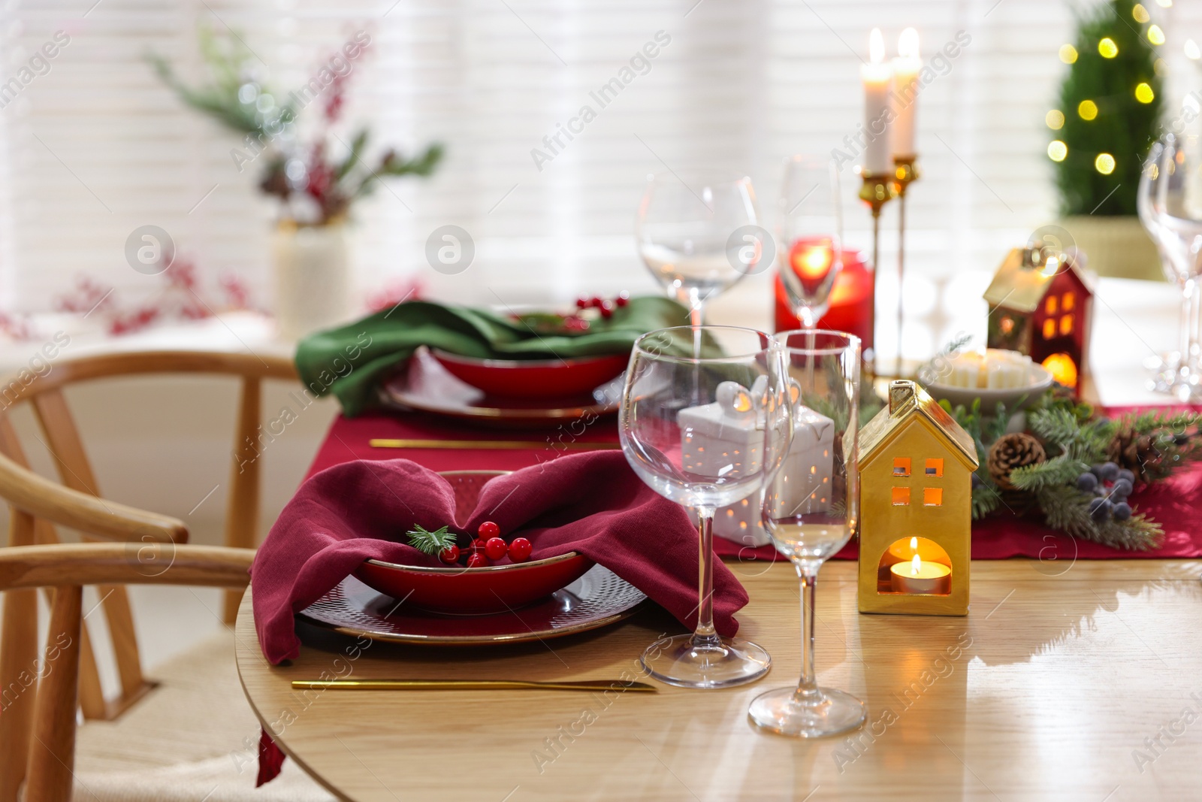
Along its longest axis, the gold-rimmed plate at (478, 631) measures twenty-four centimetres.
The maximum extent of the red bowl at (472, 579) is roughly sixteen centimetres.
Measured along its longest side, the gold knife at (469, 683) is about twenty-four centimetres.
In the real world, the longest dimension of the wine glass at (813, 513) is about twenty-five centimetres.
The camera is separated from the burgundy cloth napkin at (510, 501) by one hundred thirty-five centimetres.
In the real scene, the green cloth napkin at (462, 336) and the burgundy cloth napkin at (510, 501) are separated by fifty-three centimetres, point to point.
